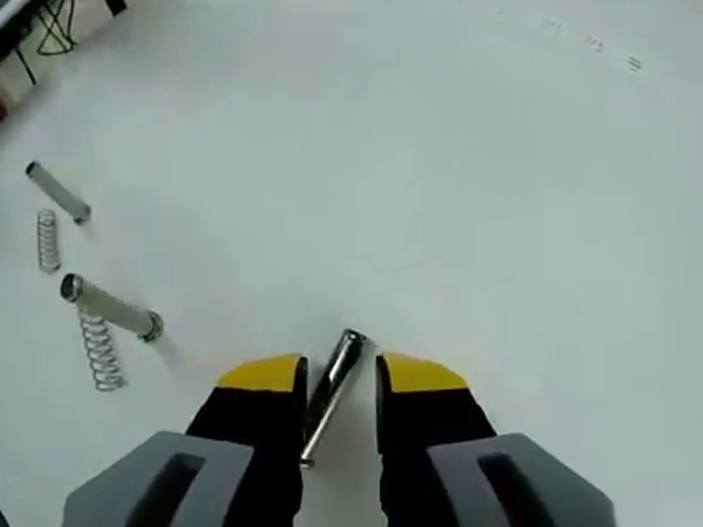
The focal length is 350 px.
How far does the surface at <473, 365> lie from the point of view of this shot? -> 13.1 centimetres
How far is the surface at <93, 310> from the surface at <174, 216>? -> 8.1 centimetres
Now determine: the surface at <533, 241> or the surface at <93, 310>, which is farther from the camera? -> the surface at <533, 241>
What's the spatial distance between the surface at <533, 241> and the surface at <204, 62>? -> 28.5 centimetres
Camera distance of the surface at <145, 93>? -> 24.3 centimetres
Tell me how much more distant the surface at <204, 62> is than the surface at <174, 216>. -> 6.8 centimetres
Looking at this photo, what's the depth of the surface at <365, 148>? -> 18.2 centimetres
